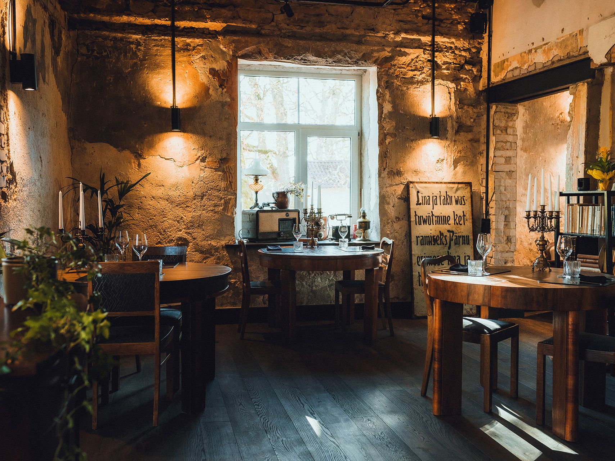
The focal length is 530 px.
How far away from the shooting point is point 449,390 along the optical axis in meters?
3.00

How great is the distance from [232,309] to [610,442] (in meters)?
3.57

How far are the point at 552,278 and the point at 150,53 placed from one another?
13.6 ft

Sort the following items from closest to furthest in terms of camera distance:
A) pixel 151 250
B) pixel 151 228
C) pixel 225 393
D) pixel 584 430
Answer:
1. pixel 584 430
2. pixel 225 393
3. pixel 151 250
4. pixel 151 228

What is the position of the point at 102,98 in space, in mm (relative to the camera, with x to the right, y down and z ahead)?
(-1953, -1261, 5109)

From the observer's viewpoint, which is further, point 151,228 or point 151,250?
point 151,228

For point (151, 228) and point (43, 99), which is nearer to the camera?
point (43, 99)

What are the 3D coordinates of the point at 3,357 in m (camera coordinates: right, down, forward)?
(-0.69, 0.29, 1.22)

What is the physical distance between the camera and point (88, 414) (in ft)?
9.85

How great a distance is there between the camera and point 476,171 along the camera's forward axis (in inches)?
235

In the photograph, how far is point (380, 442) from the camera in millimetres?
2674

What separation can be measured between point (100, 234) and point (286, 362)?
1981mm

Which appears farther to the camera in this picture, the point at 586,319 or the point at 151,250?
the point at 151,250

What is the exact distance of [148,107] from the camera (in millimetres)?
5184

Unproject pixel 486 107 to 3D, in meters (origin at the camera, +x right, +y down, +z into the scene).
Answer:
(2.00, -1.38, 5.92)

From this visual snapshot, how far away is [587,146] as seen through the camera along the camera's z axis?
459 centimetres

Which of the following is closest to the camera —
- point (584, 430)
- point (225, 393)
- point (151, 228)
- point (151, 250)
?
point (584, 430)

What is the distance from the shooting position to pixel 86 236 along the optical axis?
13.8 ft

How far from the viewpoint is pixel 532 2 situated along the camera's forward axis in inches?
200

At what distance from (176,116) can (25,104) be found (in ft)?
4.93

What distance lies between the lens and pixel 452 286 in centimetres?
285

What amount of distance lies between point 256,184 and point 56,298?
450cm

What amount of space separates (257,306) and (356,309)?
3.61 feet
